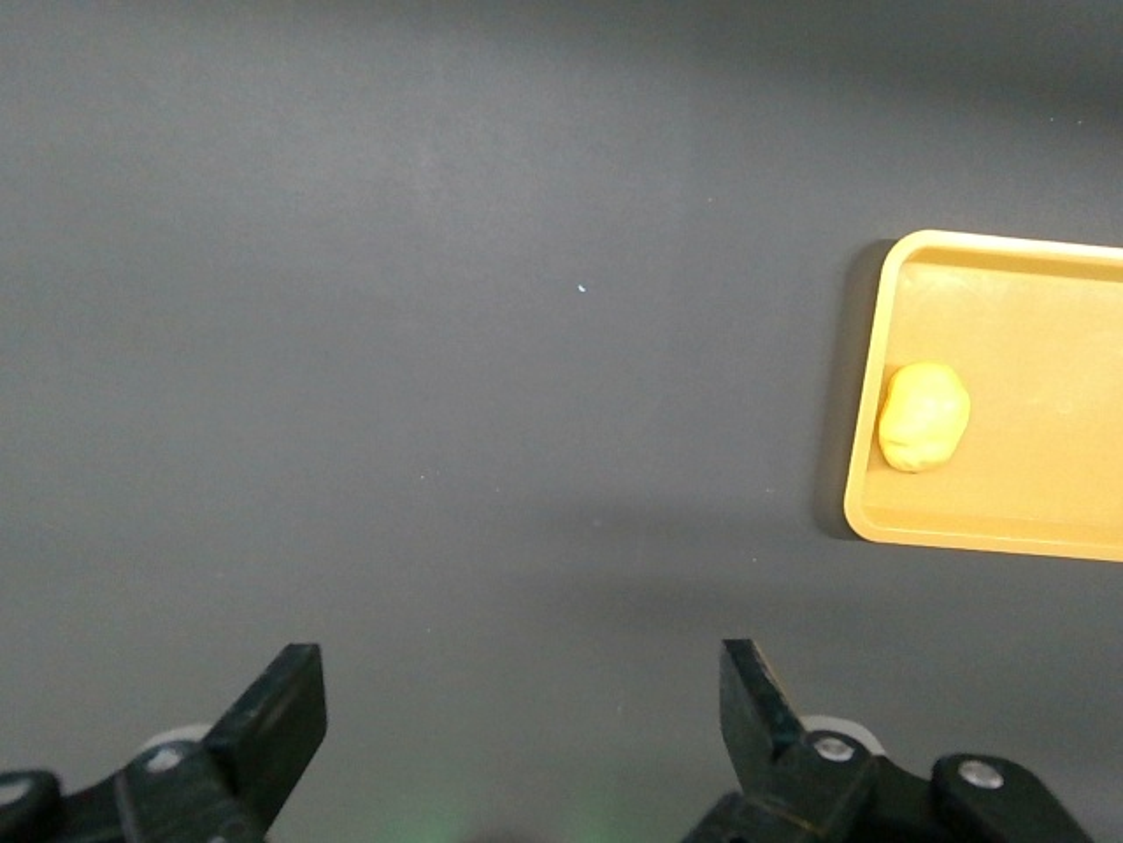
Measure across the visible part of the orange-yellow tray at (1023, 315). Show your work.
Real size ≈ 26.0 cm
Edges: (981, 548), (1006, 239)
Apparent size = √((1006 − 981)² + (548 − 239)²) = 310 px
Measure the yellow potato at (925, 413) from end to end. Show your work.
Real size ≈ 9.0 cm
Edges: (911, 470), (938, 363)
Apparent size = √((938 − 911)² + (470 − 363)²) = 110 px
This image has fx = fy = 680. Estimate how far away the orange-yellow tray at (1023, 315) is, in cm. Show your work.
Depth = focal length × real size ÷ apparent size = 680 × 26.0 ÷ 310 = 57.0 cm
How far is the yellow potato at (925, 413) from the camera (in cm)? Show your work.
Depth = focal length × real size ÷ apparent size = 680 × 9.0 ÷ 110 = 55.6 cm
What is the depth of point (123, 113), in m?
0.547
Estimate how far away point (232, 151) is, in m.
0.553
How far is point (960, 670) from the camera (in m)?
0.640
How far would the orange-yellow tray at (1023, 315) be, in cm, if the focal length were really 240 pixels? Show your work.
Depth = focal length × real size ÷ apparent size = 240 × 26.0 ÷ 310 = 20.1 cm
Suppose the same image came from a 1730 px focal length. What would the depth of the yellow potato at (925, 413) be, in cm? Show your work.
Depth = focal length × real size ÷ apparent size = 1730 × 9.0 ÷ 110 = 141.5 cm
